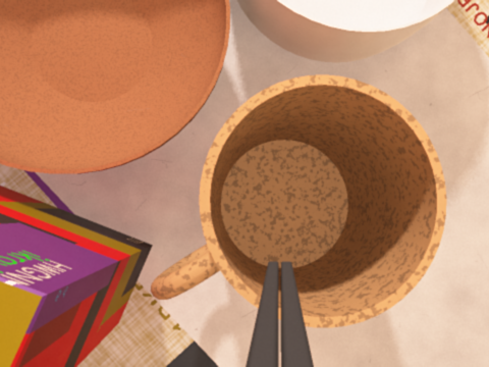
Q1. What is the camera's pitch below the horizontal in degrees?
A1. Approximately 86°

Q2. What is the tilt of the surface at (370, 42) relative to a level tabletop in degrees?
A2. Approximately 88°

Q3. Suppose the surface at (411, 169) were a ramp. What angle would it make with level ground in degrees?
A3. Approximately 90°

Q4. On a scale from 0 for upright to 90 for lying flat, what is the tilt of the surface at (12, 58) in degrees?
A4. Approximately 65°

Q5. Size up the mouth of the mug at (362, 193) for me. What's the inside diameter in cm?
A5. Approximately 9.2 centimeters

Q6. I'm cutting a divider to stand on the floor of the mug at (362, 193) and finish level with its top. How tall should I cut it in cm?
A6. Approximately 11.9 centimeters

